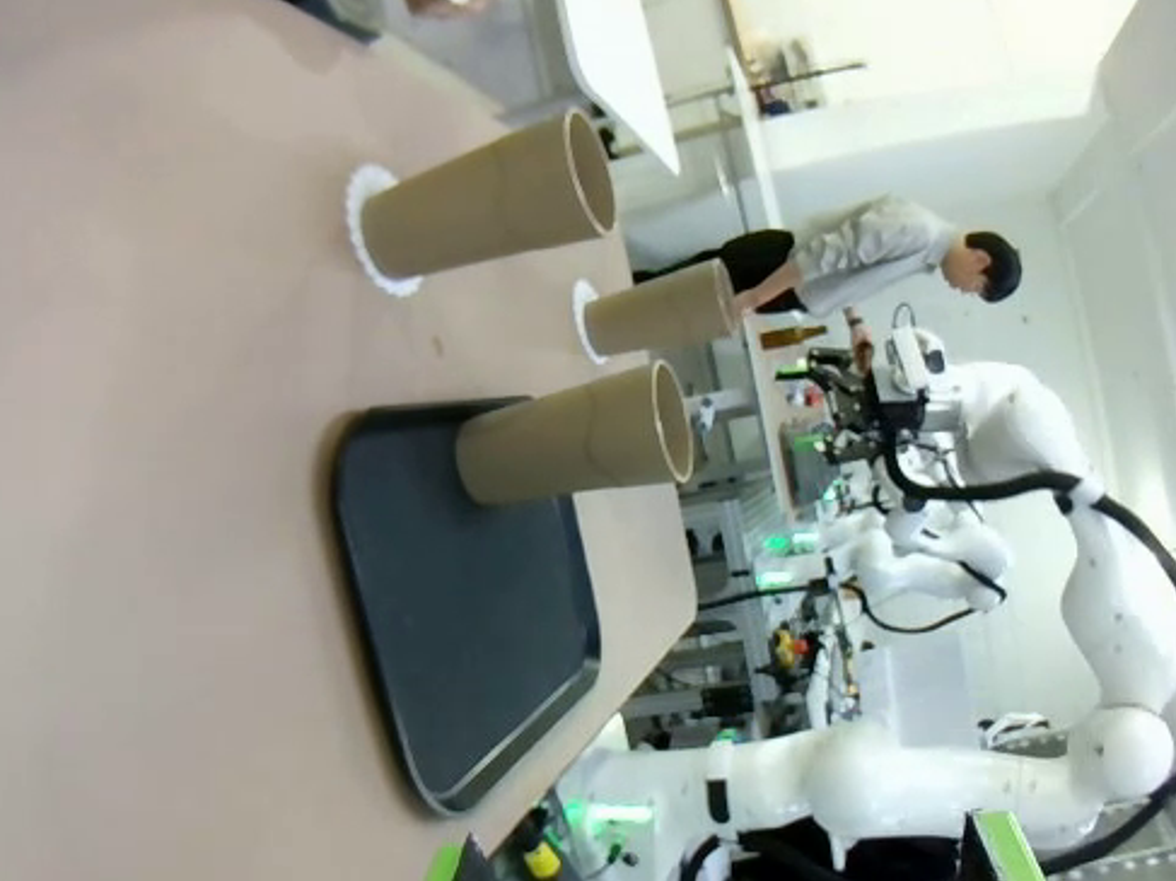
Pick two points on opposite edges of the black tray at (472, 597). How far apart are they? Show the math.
Real span ≈ 26.1 cm
Edges: (431, 407), (507, 768)
Span in pixels = √((507 - 431)² + (768 - 407)²) = 369 px
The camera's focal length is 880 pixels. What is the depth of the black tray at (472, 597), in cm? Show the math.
Depth = focal length · real span / span in pixels = 880 · 26.1 / 369 = 62.2 cm
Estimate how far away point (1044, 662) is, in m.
4.97
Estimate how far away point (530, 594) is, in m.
0.71
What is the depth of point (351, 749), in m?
0.46
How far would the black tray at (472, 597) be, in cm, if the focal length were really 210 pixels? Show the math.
Depth = focal length · real span / span in pixels = 210 · 26.1 / 369 = 14.9 cm
